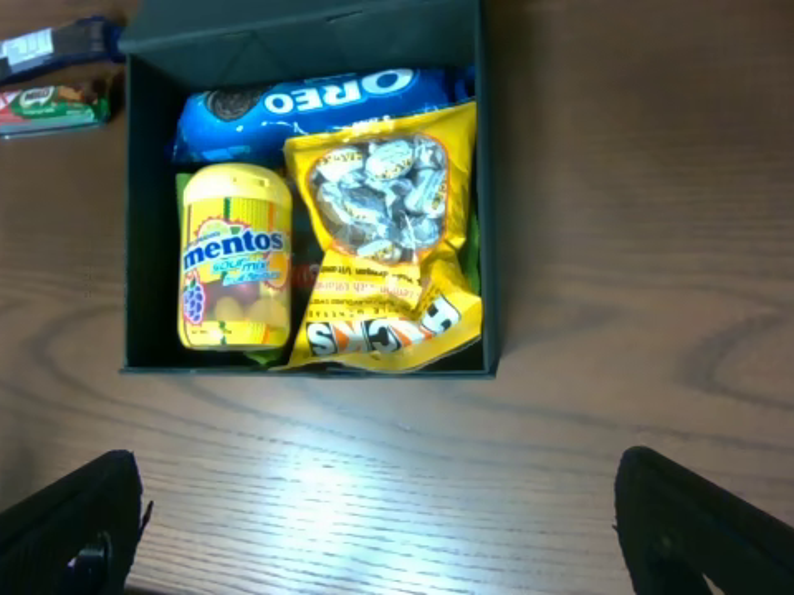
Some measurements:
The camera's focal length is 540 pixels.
Would the left-right distance between the Oreo packet at pixel 237,123 and the yellow snack packet at pixel 381,172 start shrinking if the Oreo packet at pixel 237,123 rolled toward the left of the picture?
no
If I crop the image to keep only what lies right of the gripper, will the Oreo packet at pixel 237,123 still be in the crop?
no
